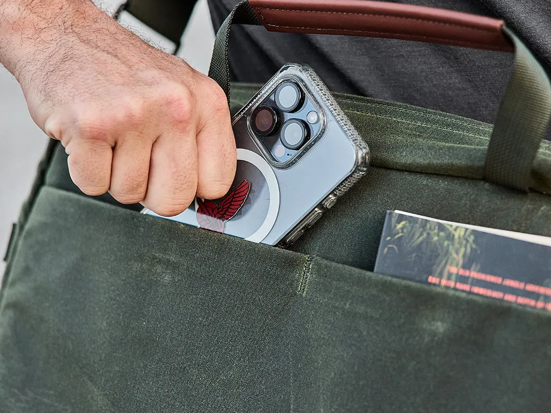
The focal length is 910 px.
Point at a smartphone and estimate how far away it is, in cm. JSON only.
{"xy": [283, 161], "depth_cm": 56.2}
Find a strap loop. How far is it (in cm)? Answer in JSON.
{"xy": [438, 27], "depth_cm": 51.0}
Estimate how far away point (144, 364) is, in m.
0.57
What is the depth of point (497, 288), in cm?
48.4
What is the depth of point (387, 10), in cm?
51.5
